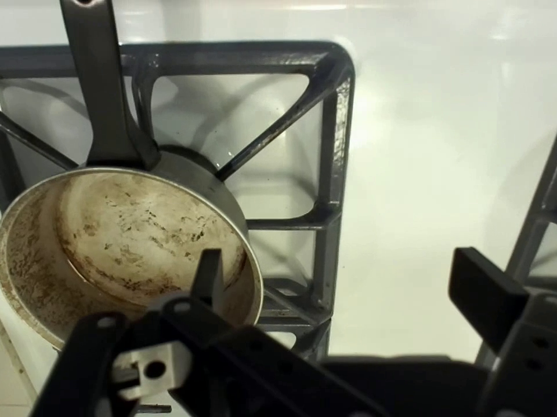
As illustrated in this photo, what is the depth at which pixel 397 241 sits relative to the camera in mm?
358

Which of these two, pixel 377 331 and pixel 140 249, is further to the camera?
pixel 377 331

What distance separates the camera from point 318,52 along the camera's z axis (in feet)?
0.857

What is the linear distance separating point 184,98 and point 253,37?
7.3cm

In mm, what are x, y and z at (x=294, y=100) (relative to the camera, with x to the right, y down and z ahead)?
(11, -78, 308)

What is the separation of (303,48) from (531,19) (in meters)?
0.133

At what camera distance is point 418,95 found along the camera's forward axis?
0.284 metres

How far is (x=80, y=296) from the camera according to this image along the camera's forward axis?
12.16 inches

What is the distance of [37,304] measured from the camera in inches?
10.84

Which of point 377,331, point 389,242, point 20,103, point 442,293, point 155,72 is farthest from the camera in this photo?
point 377,331

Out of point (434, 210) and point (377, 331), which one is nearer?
point (434, 210)

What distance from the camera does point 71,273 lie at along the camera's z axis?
0.308 meters

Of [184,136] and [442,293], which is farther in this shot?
[442,293]

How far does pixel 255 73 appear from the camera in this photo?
0.272 metres

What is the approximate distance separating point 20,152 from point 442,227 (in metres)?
0.334

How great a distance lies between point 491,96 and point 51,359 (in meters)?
0.452

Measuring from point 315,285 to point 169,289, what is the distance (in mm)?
130

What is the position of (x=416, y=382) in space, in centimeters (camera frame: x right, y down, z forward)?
(2.9, 3.7, 9.0)

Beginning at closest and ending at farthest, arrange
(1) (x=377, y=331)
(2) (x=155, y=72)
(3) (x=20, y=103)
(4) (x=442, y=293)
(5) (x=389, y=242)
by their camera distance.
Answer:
(2) (x=155, y=72) < (3) (x=20, y=103) < (5) (x=389, y=242) < (4) (x=442, y=293) < (1) (x=377, y=331)

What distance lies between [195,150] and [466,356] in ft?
1.093

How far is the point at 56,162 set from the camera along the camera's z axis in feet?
0.890

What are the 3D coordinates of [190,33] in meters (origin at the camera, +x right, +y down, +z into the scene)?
(-0.054, -0.107, 0.259)

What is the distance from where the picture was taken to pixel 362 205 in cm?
33.8
